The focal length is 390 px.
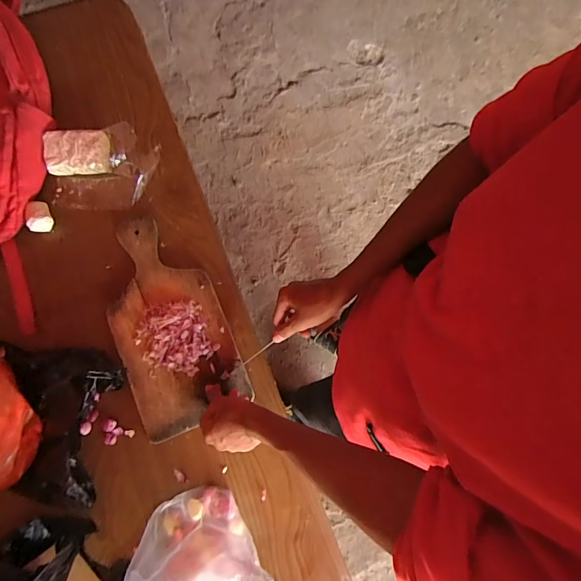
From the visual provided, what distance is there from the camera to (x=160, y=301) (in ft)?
2.039

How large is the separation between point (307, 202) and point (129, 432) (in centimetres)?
106.3

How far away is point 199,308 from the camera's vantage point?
0.619m

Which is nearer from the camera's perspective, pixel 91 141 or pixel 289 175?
pixel 91 141

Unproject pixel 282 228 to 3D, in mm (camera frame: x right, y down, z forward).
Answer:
(-30, -227, 1428)

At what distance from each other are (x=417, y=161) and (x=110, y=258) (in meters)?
1.232

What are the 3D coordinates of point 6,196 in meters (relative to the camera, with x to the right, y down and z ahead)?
(-0.446, -0.147, 0.616)

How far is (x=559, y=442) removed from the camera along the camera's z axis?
189mm

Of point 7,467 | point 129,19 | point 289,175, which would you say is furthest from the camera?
point 289,175

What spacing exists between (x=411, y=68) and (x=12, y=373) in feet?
5.460

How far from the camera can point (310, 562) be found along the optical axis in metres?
0.579

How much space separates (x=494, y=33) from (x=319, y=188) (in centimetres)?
96.8

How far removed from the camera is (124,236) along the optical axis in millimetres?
635

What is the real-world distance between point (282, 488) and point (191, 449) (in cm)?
14.9

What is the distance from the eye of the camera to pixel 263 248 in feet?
4.617

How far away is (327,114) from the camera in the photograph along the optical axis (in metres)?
1.509

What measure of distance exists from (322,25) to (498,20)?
0.706m

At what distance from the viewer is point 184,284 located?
0.625 m

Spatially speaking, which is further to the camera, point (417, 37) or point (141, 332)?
point (417, 37)

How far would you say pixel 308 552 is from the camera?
1.880 ft

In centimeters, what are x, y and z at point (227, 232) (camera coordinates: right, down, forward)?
(-22.6, -21.0, 141.1)

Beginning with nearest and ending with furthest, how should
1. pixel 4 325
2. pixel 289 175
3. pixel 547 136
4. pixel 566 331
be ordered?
pixel 566 331 → pixel 547 136 → pixel 4 325 → pixel 289 175

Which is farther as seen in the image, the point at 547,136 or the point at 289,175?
the point at 289,175
